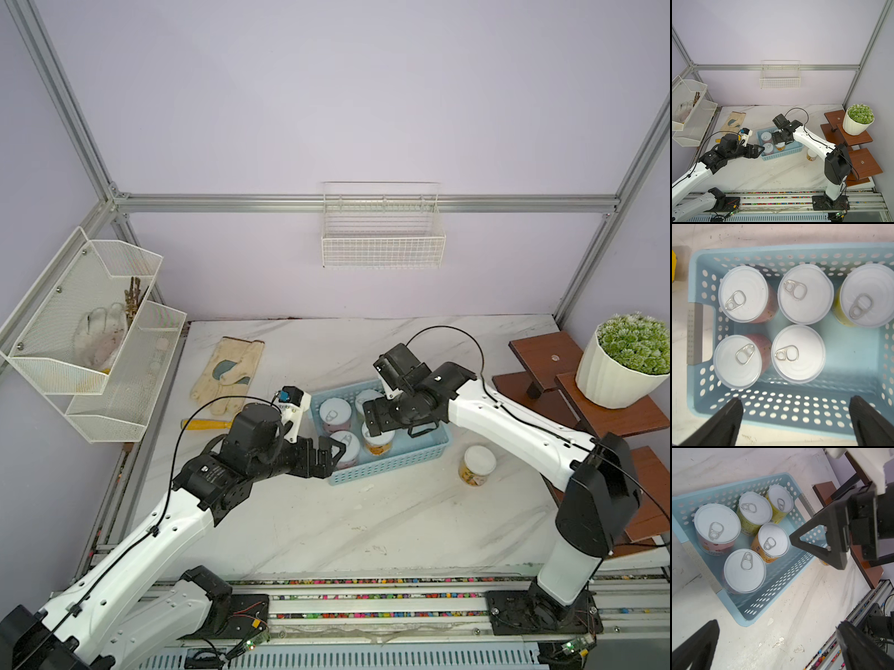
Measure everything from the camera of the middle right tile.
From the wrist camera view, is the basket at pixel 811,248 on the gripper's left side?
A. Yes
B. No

B.

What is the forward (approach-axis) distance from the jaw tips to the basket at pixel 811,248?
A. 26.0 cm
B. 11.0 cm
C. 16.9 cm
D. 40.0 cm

B.

